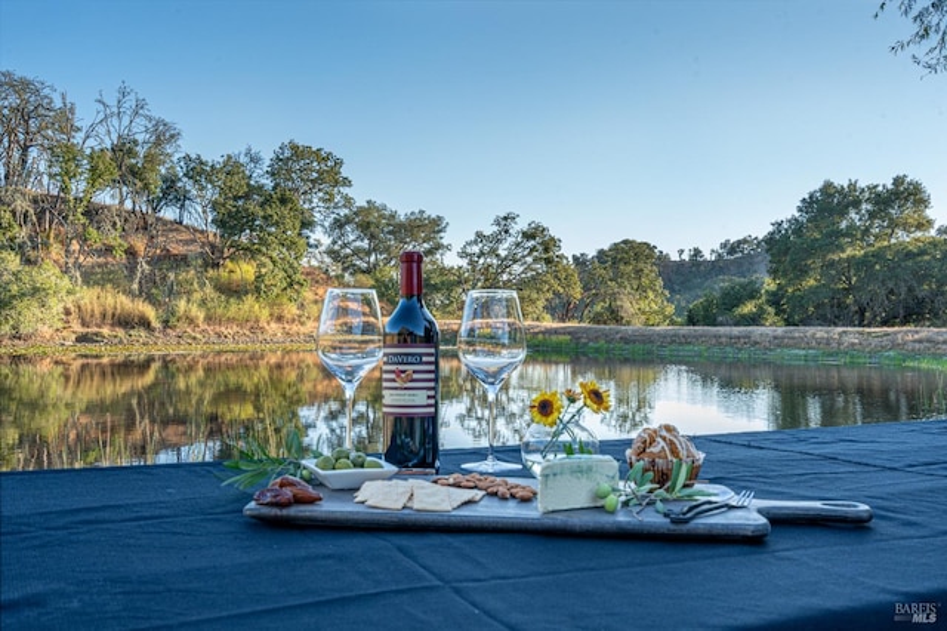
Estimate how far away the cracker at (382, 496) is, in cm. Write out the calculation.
Edge pixels: (355, 494), (411, 494)
Physical size ≈ 5.1 cm
Size in the image = 411 - 355 = 56 px
Focal length ≈ 720 px
Distance from the camera = focal length * physical size / size in the image = 720 * 5.1 / 56 = 65.6 cm
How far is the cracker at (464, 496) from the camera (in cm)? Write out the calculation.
Edge pixels: (449, 500), (486, 494)
Physical size ≈ 3.4 cm
Size in the image = sqrt((486 - 449)^2 + (500 - 494)^2) = 37 px
Distance from the camera = focal length * physical size / size in the image = 720 * 3.4 / 37 = 66.2 cm
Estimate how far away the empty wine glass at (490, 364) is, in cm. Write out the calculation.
Edge pixels: (491, 288), (491, 473)
Physical size ≈ 23.5 cm
Size in the image = 473 - 288 = 185 px
Distance from the camera = focal length * physical size / size in the image = 720 * 23.5 / 185 = 91.5 cm
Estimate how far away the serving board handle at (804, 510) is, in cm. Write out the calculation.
Edge pixels: (755, 509), (873, 512)
Physical size ≈ 10.5 cm
Size in the image = sqrt((873 - 755)^2 + (512 - 509)^2) = 118 px
Distance from the camera = focal length * physical size / size in the image = 720 * 10.5 / 118 = 64.1 cm
